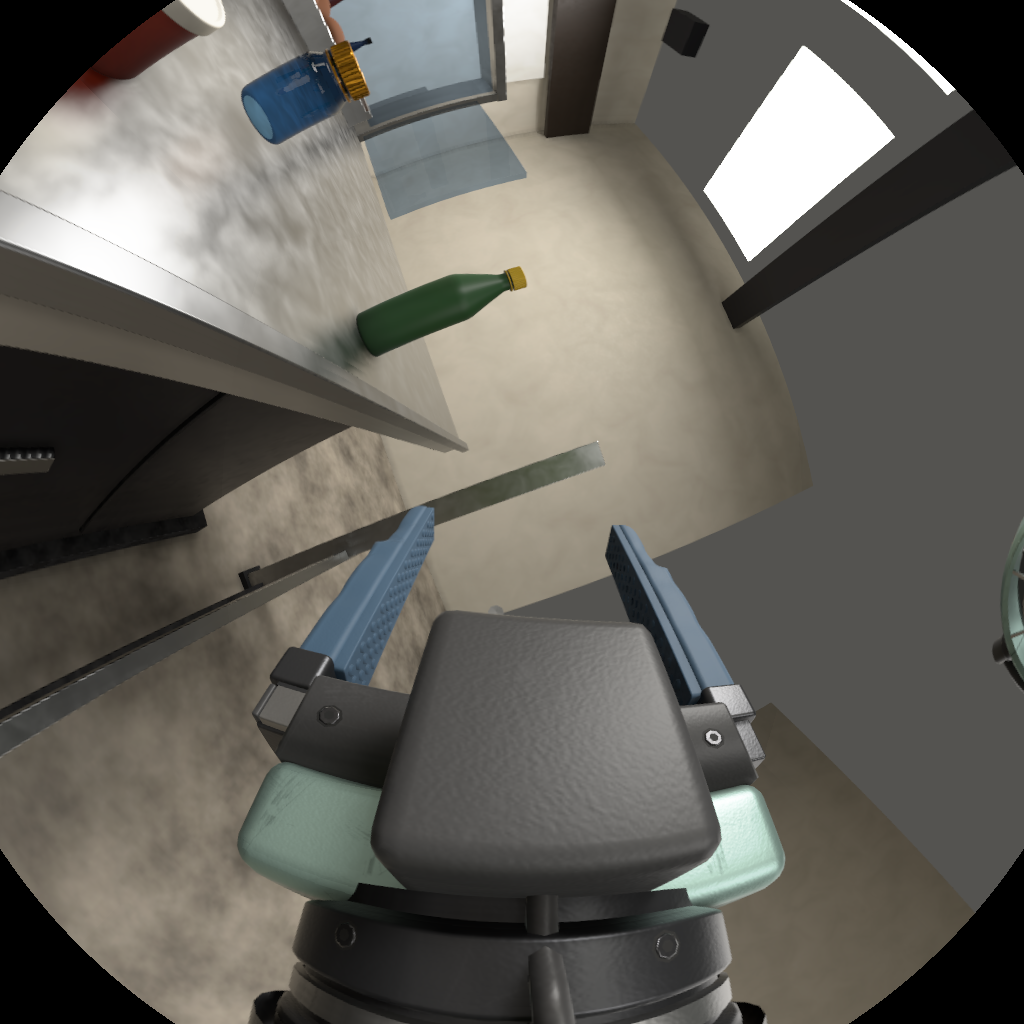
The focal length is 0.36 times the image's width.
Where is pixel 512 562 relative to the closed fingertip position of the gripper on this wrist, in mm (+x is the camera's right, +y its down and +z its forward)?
(0, 425, 2990)

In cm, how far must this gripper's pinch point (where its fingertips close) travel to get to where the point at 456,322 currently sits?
32.1

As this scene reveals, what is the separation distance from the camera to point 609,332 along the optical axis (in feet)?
9.656

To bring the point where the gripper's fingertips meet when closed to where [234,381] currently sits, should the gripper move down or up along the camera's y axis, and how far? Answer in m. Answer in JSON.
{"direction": "up", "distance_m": 0.093}

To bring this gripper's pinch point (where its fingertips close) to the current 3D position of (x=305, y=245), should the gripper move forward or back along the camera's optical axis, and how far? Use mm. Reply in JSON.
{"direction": "forward", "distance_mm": 82}

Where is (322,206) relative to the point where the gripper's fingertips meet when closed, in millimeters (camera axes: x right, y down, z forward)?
(-248, -403, 147)

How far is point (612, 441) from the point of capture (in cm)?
304.2

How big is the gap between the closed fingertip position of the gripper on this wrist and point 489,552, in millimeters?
3010

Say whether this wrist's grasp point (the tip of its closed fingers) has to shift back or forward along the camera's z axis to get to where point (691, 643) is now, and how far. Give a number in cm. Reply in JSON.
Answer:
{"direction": "back", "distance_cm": 7.9}

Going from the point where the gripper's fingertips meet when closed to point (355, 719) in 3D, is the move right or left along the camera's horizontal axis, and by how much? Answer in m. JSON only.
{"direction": "left", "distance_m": 0.031}

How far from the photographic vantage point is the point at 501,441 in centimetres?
305.8

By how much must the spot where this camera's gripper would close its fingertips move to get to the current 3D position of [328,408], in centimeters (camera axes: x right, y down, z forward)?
(-17.7, -10.7, 14.0)

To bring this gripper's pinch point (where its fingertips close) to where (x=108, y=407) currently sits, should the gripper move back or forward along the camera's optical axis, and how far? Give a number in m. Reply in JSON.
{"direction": "forward", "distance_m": 0.052}

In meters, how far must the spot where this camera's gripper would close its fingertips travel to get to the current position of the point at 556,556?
3.026

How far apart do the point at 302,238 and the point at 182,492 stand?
2.265ft

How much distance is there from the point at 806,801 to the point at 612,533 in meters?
4.798

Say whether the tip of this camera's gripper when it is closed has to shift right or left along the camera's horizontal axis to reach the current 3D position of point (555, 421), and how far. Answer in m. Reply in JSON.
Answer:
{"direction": "right", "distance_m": 0.362}

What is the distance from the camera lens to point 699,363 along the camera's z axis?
2.950 m

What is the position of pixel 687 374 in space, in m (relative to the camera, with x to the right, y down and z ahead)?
(1.608, -1.260, 2.965)

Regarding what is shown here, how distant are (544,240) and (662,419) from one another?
2049 mm
